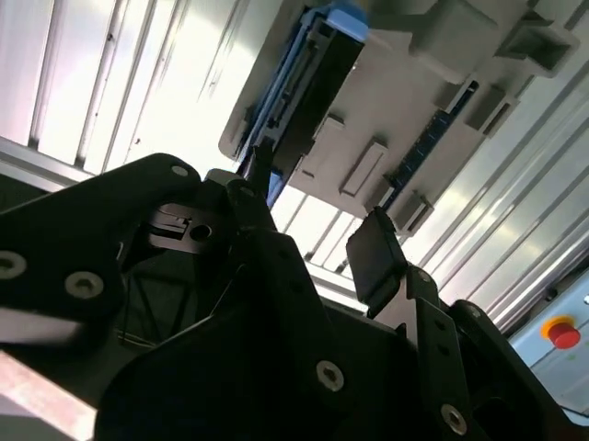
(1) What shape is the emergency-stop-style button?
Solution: Round
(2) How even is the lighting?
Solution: It is uneven, with bright glare on the metal and the gripper in deep shadow.
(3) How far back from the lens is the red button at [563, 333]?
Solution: about 39.5cm
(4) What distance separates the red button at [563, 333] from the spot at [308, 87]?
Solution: about 41.6cm
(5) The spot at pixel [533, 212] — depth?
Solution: about 38.0cm
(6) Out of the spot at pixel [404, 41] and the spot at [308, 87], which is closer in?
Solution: the spot at [308, 87]
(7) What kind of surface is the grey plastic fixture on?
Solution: A ridged, shiny metal surface
